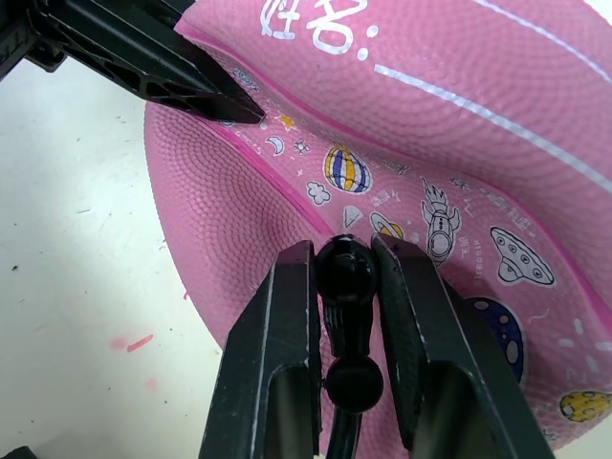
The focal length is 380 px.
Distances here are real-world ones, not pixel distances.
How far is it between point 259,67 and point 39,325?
0.653 feet

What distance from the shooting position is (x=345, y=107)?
7.3 centimetres

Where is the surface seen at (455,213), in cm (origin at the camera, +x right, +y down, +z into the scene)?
(3.7, -0.3, 9.3)

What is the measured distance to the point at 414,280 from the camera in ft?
0.24

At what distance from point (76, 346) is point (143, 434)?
61mm

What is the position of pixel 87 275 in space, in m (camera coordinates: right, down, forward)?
(-0.128, 0.030, 0.216)

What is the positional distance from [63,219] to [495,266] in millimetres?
248

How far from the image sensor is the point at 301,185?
13.1 cm

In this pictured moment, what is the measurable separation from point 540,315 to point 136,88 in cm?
13.2

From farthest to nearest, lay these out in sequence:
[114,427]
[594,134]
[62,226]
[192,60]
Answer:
[62,226] → [114,427] → [192,60] → [594,134]

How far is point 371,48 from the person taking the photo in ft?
0.22

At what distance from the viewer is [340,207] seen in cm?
12.6

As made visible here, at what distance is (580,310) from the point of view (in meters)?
0.07

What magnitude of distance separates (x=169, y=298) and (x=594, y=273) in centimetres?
19.5

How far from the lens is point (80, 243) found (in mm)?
226

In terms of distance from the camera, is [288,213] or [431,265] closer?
[431,265]

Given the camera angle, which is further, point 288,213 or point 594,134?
point 288,213

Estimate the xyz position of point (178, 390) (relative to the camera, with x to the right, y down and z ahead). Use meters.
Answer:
(-0.065, 0.084, 0.186)

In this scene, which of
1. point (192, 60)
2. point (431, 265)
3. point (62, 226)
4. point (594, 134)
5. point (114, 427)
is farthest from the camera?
point (62, 226)

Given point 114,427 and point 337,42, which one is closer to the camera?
point 337,42

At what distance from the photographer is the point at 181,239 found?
0.13 m

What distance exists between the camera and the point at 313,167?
128 mm

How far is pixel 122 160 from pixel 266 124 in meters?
0.17
